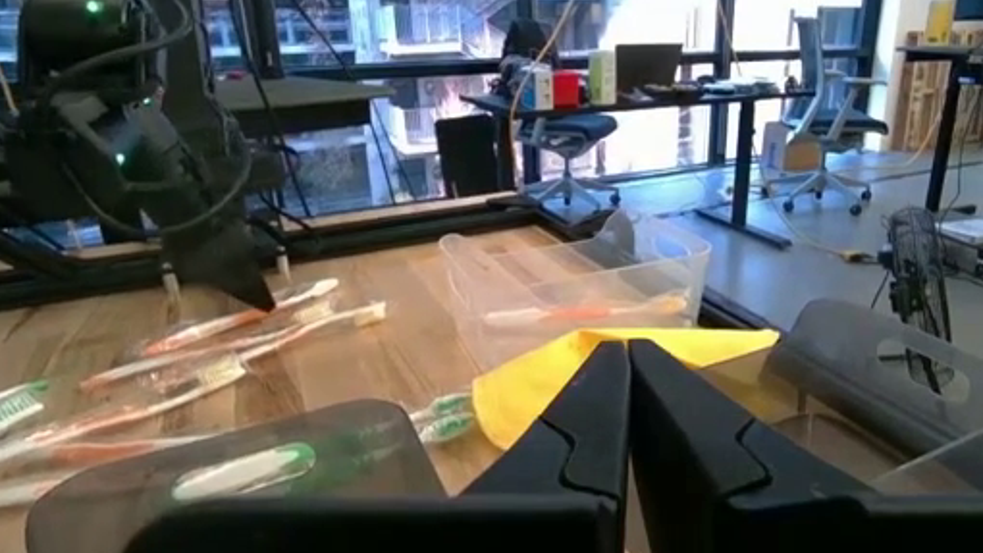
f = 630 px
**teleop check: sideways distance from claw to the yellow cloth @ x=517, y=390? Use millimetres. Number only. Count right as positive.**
-46

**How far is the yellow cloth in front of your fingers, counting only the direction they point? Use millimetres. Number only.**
236

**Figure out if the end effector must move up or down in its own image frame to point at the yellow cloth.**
down

